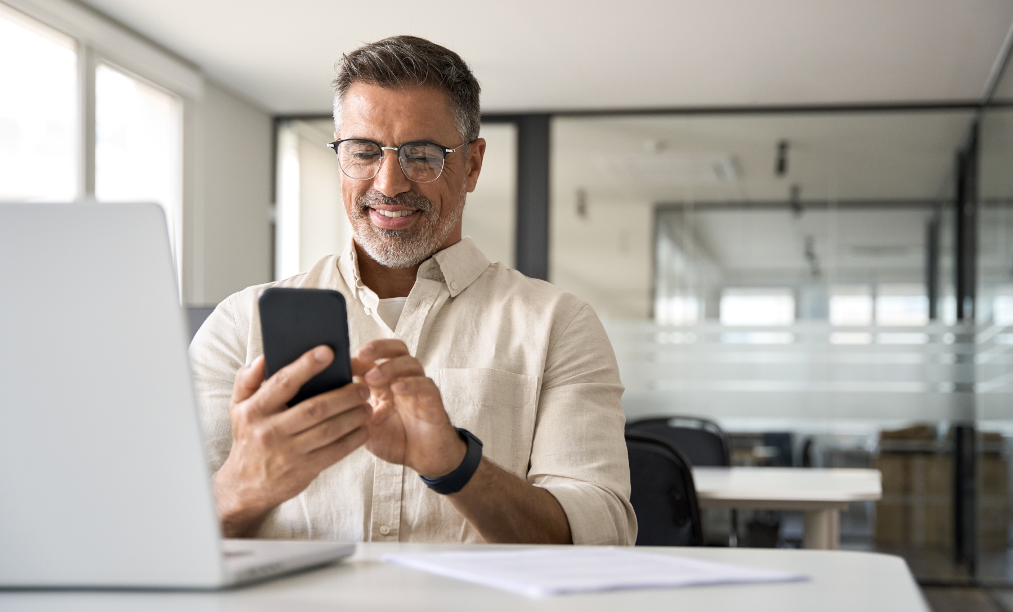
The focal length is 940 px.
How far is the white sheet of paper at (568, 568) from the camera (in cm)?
74.7
